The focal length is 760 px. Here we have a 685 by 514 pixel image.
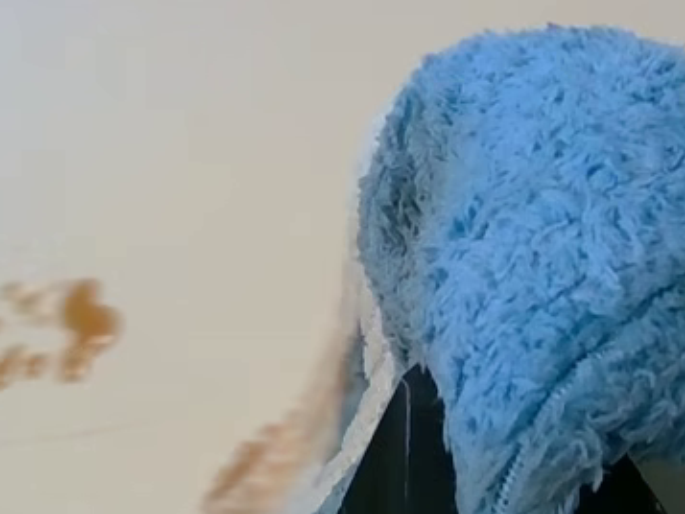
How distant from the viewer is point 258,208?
20.8 centimetres

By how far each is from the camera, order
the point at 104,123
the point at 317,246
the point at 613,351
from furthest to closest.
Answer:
the point at 104,123 > the point at 317,246 > the point at 613,351

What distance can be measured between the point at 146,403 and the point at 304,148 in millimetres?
79

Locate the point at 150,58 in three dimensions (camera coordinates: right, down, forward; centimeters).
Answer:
(-6.2, -6.4, 26.1)

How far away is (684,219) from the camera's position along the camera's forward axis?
3.20 inches

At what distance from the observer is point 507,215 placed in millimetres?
91

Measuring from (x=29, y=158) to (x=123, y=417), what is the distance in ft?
0.37

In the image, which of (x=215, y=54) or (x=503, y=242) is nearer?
(x=503, y=242)

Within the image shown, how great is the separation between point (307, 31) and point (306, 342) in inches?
3.86

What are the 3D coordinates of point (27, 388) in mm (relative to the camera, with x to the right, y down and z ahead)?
(-90, 38, 223)

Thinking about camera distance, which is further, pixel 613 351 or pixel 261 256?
pixel 261 256

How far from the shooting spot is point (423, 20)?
8.18 inches

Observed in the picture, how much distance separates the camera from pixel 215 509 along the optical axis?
174 mm

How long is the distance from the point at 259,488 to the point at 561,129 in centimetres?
11.2

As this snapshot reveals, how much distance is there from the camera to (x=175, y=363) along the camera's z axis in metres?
0.20

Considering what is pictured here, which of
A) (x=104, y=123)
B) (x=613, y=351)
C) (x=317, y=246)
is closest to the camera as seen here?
(x=613, y=351)

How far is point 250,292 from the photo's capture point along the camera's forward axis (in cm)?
19.7

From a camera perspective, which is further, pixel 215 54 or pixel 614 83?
pixel 215 54

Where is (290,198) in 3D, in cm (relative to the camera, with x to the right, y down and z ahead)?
(-1.3, -1.5, 20.4)

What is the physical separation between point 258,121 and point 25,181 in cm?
9.3

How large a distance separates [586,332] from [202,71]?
19.1 centimetres

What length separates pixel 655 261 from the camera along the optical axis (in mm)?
79

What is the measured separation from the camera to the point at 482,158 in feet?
0.33
